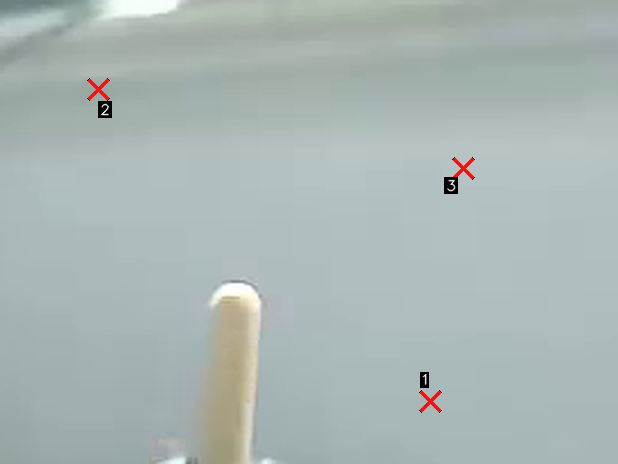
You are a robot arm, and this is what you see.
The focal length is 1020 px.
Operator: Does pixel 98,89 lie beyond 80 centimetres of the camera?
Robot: No.
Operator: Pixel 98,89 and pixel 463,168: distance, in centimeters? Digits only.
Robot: 17.4
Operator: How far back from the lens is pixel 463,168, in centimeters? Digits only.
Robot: 46.5
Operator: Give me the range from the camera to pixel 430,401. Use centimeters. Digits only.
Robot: 52.8
